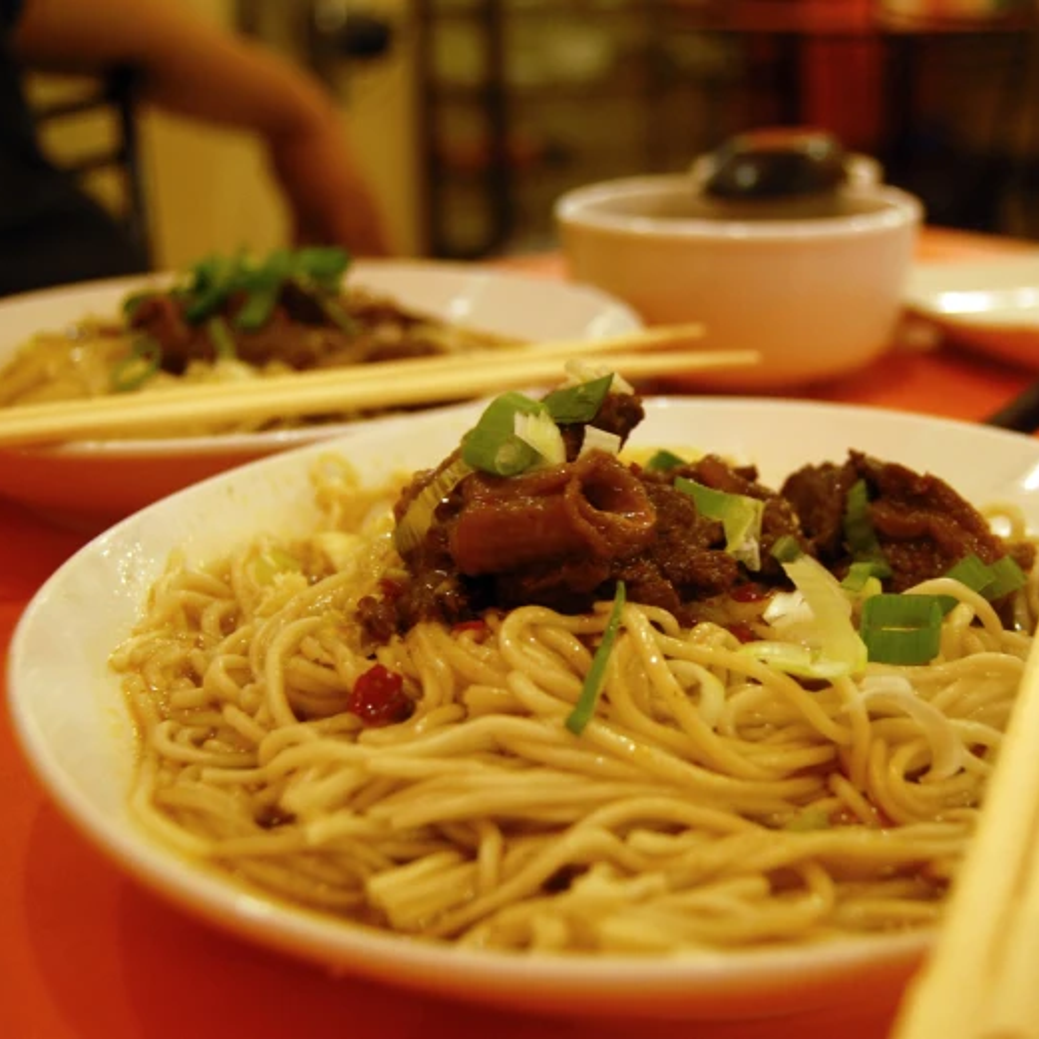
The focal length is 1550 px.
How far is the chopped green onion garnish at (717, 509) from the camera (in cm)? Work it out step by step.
Endpoints: (683, 477), (756, 571)
True span ≈ 2.6 cm
Apparent span = √((756 − 683)² + (571 − 477)²) = 119 px
Depth = focal length × true span / apparent span = 1550 × 2.6 / 119 = 33.9 cm
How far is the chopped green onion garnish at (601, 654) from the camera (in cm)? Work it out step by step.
Endpoints: (625, 590), (573, 734)
True span ≈ 2.9 cm
Apparent span = √((625 − 573)² + (734 − 590)²) = 153 px
Depth = focal length × true span / apparent span = 1550 × 2.9 / 153 = 29.4 cm
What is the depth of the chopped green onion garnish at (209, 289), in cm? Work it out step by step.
Endpoints: (207, 257), (207, 322)
True span ≈ 2.0 cm
Apparent span = 322 − 257 = 65 px
Depth = focal length × true span / apparent span = 1550 × 2.0 / 65 = 47.7 cm
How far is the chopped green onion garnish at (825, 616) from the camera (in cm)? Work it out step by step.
Endpoints: (806, 554), (835, 677)
True span ≈ 2.6 cm
Apparent span = √((835 − 806)² + (677 − 554)²) = 126 px
Depth = focal length × true span / apparent span = 1550 × 2.6 / 126 = 32.0 cm
